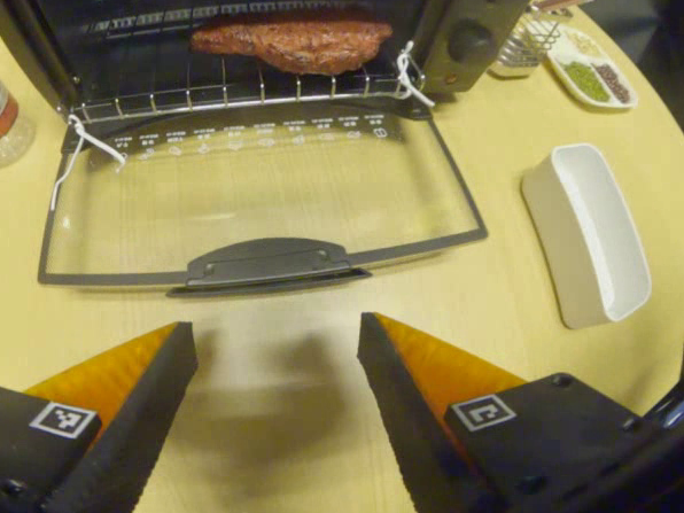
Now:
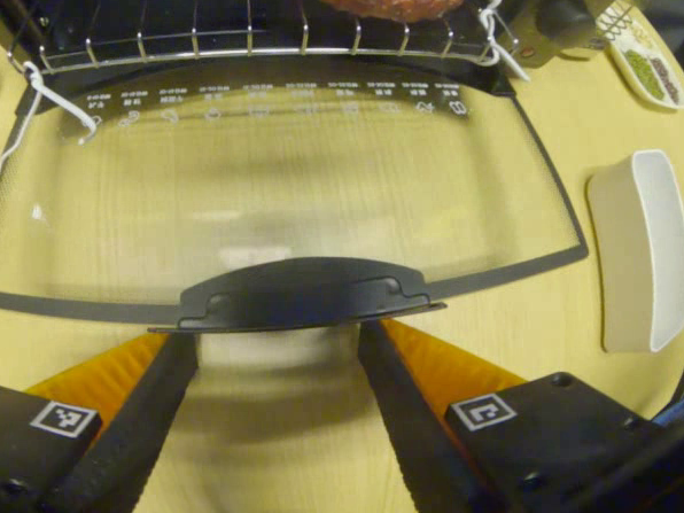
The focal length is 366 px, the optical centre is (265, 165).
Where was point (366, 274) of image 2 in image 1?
[306, 247]
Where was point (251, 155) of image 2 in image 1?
[234, 177]
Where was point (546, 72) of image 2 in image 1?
[480, 92]
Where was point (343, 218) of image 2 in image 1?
[304, 218]
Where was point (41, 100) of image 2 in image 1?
[83, 142]
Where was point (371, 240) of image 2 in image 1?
[325, 231]
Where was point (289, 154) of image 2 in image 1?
[262, 175]
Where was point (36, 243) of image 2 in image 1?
[73, 249]
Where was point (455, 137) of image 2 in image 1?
[392, 154]
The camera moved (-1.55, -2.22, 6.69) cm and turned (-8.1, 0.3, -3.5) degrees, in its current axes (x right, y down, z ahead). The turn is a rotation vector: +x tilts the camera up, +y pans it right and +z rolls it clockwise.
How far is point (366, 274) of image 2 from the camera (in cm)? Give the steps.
Match in image 1: (306, 247)
Lens distortion: too large to triangulate
Estimated depth ≈ 11.9 cm
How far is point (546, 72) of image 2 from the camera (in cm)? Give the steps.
Match in image 1: (480, 92)
Lens distortion: too large to triangulate
Estimated depth ≈ 22.3 cm
